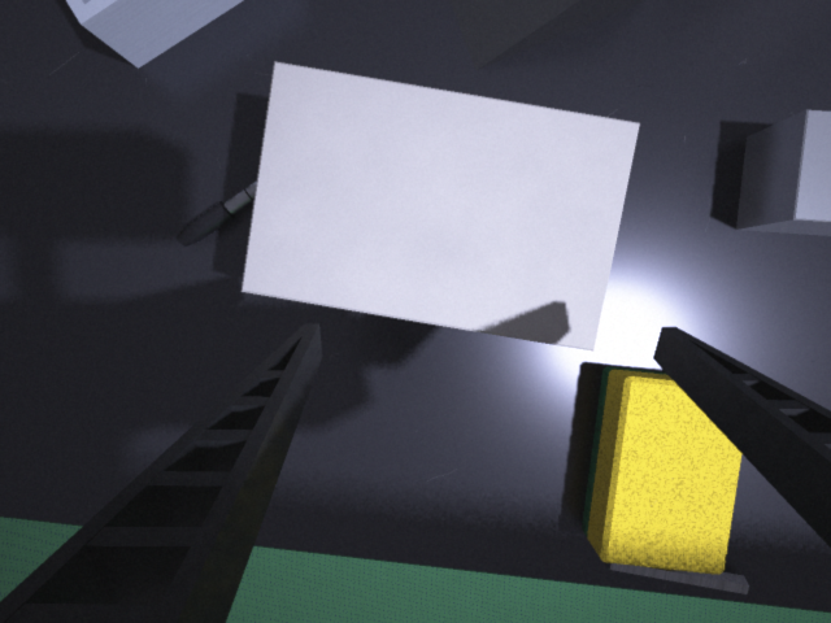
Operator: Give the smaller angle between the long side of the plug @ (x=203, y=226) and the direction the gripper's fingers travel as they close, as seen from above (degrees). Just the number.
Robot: 34
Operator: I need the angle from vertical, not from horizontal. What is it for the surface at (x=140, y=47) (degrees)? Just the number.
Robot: 0
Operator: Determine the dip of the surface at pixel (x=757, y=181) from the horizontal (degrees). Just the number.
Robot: 90
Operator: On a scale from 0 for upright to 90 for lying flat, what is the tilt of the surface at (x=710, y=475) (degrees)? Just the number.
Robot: 90
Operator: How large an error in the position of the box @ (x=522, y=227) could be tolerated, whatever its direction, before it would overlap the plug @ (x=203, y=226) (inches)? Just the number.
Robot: 0.4
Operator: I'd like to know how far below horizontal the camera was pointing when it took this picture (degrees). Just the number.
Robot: 86
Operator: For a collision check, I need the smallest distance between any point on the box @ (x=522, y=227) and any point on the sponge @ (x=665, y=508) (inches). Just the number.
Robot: 1.3
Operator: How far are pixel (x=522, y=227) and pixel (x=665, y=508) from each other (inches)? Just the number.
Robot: 5.6
